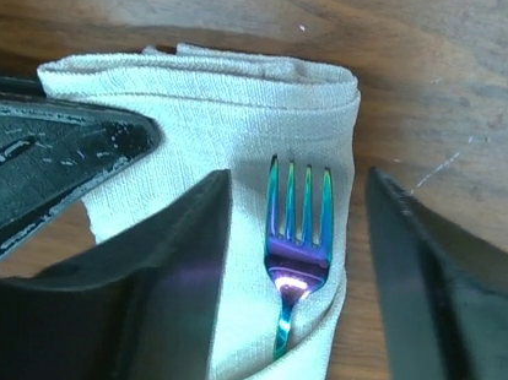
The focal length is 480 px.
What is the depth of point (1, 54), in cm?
16.6
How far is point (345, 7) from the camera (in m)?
0.148
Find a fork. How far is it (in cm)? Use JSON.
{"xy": [296, 256], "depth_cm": 15.5}
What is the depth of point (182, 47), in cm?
15.5
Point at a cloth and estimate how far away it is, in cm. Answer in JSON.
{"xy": [227, 109], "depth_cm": 14.6}
